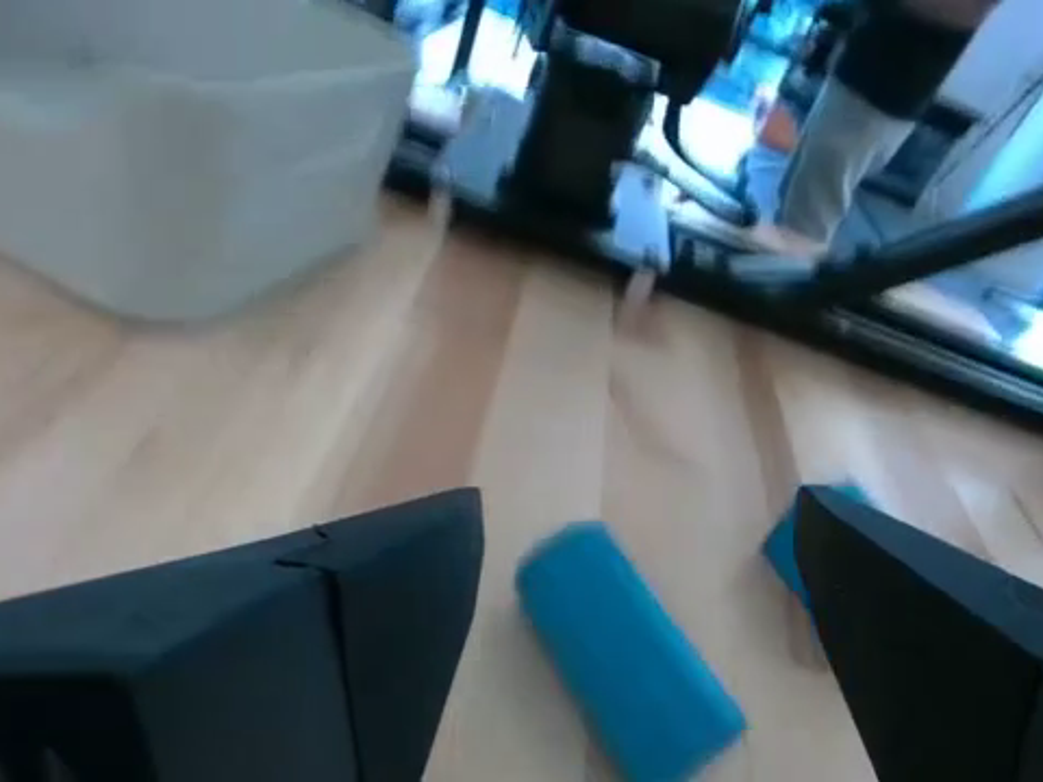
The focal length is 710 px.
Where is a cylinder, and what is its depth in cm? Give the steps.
Pixel: (620, 650)
Opposite edges: (572, 693), (672, 619)
Size in the image = √((672 − 572)² + (693 − 619)²) = 124 px
True size ≈ 2.9 cm
Depth = focal length × true size / size in the image = 710 × 2.9 / 124 = 16.6 cm
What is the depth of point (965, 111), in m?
3.714
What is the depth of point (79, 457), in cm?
18.0
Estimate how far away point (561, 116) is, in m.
0.338
